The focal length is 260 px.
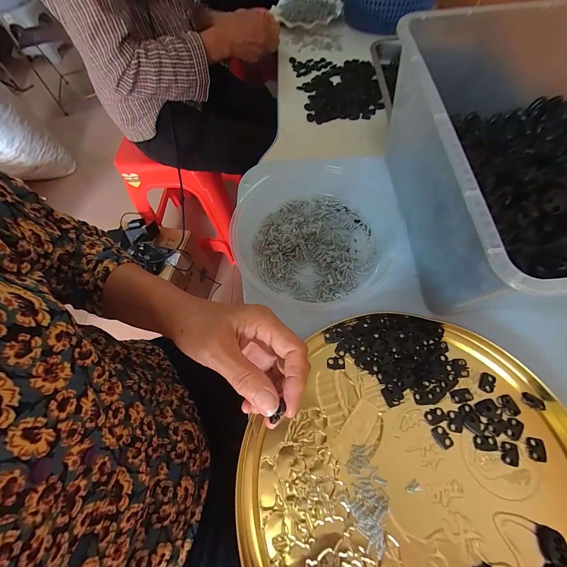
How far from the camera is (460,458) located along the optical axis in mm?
234

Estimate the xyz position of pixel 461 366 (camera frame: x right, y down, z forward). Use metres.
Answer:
(0.178, 0.083, 0.263)

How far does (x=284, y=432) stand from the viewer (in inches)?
9.98

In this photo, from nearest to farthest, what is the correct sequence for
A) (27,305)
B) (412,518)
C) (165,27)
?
(27,305), (412,518), (165,27)

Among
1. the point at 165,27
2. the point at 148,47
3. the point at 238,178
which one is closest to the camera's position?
the point at 148,47

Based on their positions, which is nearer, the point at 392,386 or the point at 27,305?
the point at 27,305

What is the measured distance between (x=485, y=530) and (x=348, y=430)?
123 mm

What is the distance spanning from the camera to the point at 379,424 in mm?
249

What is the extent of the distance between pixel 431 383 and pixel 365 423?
76 millimetres

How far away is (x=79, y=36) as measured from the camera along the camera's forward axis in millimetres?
466

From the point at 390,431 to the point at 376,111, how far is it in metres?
0.58

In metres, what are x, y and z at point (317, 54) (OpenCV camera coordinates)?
(0.081, -0.550, 0.633)

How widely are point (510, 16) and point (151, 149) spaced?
28.66 inches

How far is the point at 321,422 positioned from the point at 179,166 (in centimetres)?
73.8

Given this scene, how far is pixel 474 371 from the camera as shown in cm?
26.1

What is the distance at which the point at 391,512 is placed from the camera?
0.22m

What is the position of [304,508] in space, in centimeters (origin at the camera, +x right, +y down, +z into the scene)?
(1.8, 19.3, 22.7)

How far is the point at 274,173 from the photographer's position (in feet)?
1.36

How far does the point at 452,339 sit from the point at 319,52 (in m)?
0.72

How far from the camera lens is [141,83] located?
0.53m

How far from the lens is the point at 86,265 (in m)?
0.28

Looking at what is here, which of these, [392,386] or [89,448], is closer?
[89,448]

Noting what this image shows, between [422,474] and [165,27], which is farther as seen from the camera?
[165,27]
